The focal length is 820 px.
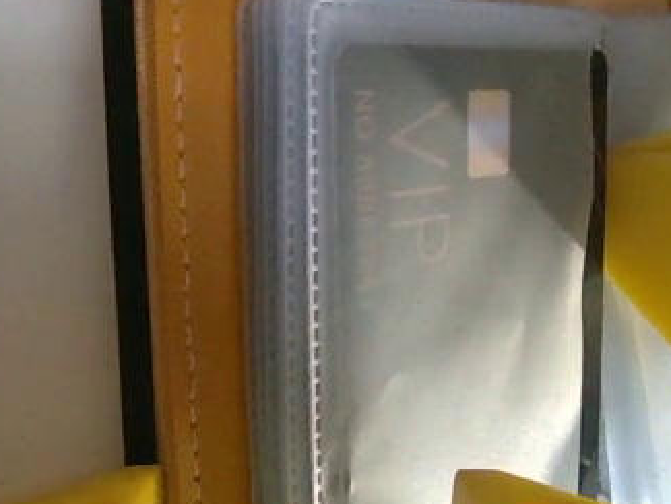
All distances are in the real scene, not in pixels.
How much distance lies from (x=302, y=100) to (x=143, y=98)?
0.68 inches

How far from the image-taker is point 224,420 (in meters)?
0.094

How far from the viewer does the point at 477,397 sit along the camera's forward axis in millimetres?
110

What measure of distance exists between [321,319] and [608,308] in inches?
2.26

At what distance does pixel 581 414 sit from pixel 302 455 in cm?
5.3

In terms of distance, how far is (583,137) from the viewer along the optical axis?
119mm

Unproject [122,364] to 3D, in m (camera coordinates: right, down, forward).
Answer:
(-0.024, 0.013, 0.093)

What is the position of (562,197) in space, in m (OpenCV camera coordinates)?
(0.032, -0.008, 0.117)

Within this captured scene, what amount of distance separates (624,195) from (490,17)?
1.47 inches

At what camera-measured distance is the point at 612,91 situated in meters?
0.122

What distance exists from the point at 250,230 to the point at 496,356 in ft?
0.133

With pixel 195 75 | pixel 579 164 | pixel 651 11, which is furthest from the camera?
pixel 651 11

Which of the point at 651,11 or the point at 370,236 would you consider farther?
the point at 651,11

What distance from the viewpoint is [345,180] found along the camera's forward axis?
91 mm

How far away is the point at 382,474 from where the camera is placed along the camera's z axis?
10.1 cm

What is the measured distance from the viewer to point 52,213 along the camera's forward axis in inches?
3.37

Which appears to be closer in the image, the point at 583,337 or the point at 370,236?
the point at 370,236

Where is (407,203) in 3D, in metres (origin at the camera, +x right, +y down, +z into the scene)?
(0.008, -0.006, 0.097)

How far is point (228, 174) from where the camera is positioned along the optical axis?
0.090m

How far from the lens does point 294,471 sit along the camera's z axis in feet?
0.309

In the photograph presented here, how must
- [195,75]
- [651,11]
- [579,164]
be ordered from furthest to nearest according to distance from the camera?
[651,11] → [579,164] → [195,75]

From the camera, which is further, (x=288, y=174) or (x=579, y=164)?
(x=579, y=164)

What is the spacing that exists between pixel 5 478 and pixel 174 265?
0.094 ft
